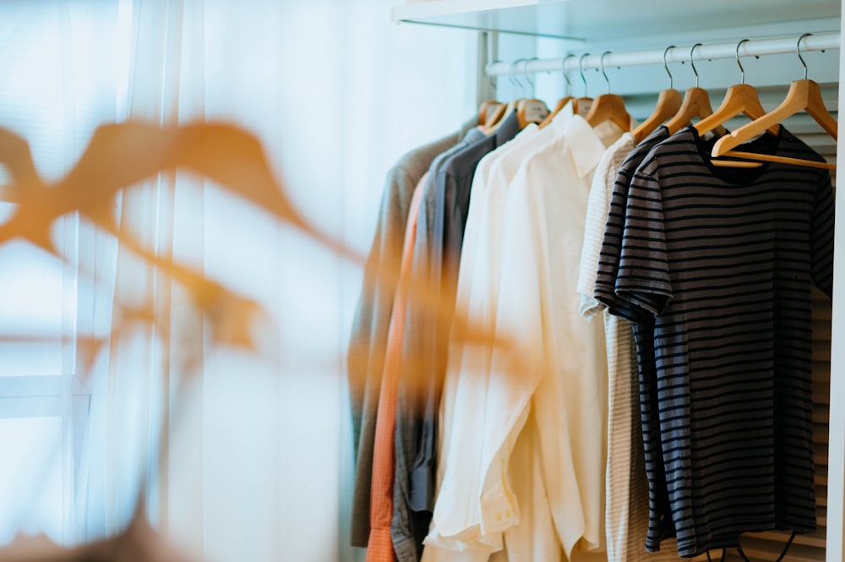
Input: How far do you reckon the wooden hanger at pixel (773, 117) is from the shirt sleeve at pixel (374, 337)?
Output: around 2.4 ft
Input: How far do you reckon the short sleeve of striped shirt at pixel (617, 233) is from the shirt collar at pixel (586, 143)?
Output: around 0.9 ft
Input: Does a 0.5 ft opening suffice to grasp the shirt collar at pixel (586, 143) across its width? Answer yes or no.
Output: yes
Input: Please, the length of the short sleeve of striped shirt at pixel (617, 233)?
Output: around 0.9 ft
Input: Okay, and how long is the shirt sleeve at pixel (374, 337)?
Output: around 2.1 ft
